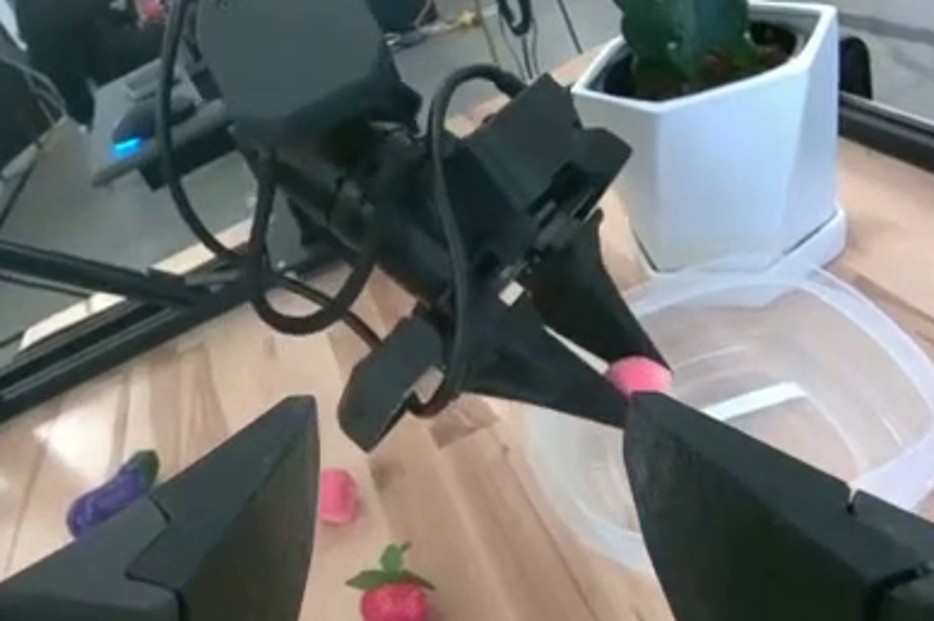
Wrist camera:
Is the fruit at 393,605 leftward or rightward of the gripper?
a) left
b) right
a
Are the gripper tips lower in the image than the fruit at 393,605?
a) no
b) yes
a
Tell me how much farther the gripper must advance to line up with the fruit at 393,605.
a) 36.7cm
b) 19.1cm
b
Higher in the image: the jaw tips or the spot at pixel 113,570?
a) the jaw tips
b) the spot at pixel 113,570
a
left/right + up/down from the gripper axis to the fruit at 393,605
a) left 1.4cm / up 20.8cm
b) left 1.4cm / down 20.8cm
b
